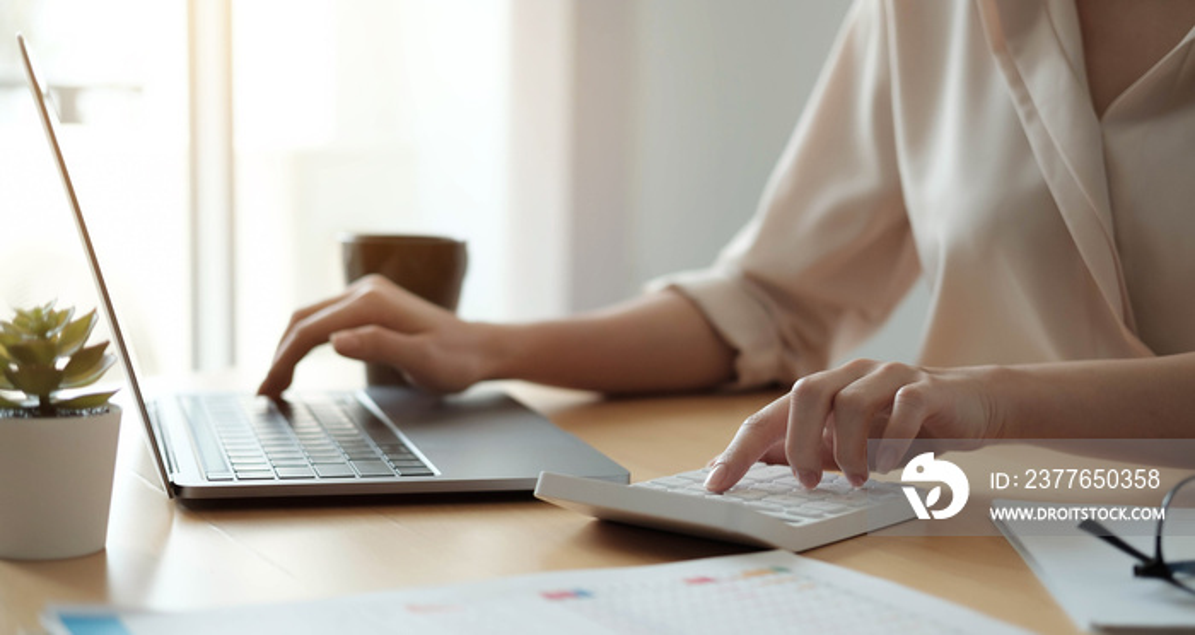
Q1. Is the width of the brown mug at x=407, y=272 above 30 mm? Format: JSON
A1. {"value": true}

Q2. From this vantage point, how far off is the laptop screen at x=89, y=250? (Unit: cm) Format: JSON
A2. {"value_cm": 67.8}

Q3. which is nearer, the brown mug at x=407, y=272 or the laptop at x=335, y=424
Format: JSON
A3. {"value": "laptop"}

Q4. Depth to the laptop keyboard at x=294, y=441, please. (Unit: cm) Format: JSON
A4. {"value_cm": 79.5}

